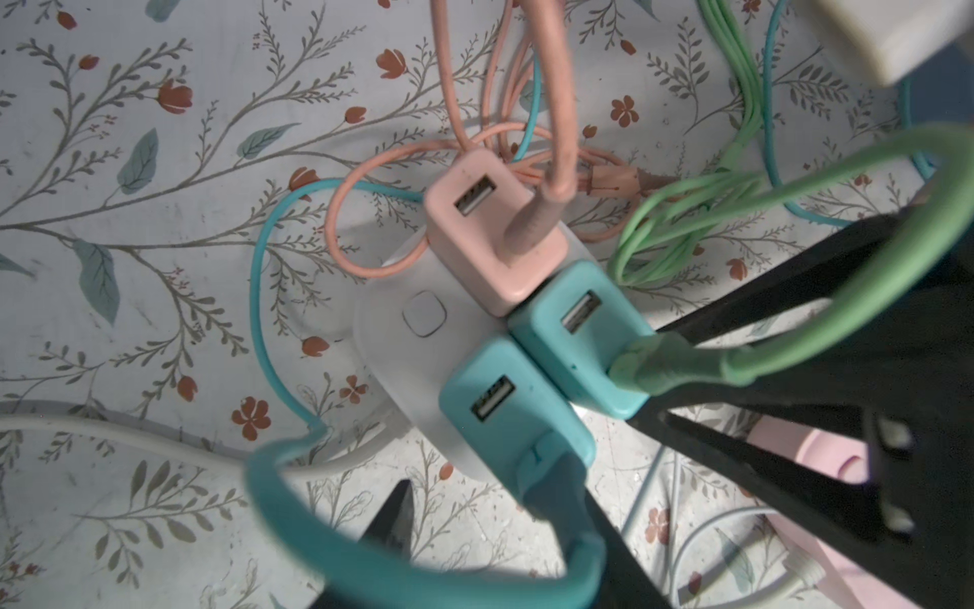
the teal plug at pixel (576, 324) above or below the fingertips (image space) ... above
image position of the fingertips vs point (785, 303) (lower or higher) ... lower
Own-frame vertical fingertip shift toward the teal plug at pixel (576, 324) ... up
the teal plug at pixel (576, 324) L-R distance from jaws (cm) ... right: 2.6
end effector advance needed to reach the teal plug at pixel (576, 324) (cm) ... 2.1
